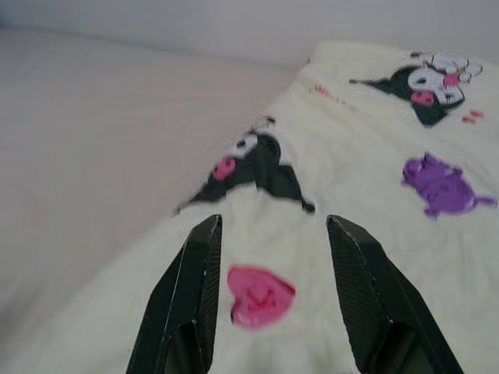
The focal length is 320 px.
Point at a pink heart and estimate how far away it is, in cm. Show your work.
Pixel: (257, 294)
Endpoints: (234, 297), (294, 297)
Span in the image = 294 - 234 = 60 px
Actual span ~ 5.8 cm
Depth = focal length * actual span / span in the image = 320 * 5.8 / 60 = 30.9 cm
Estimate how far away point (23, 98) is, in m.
0.811
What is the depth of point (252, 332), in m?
0.277
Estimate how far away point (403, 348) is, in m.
0.067
